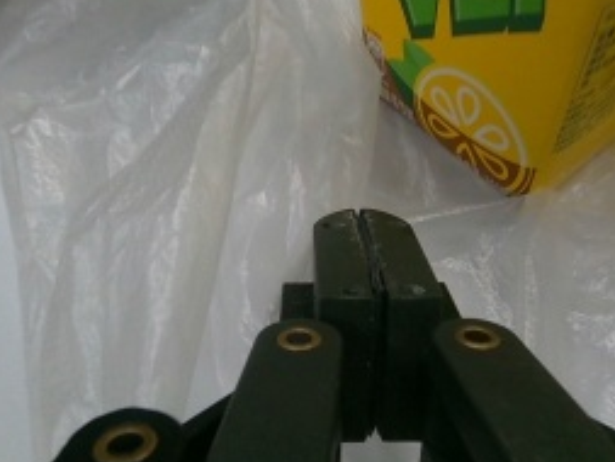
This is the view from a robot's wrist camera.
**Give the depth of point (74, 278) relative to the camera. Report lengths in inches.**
5.6

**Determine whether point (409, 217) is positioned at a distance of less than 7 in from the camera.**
Yes

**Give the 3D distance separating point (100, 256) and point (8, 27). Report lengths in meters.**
0.134

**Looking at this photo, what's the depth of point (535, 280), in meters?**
0.119

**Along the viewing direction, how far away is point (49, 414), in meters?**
0.124

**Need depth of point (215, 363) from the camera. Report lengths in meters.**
0.107

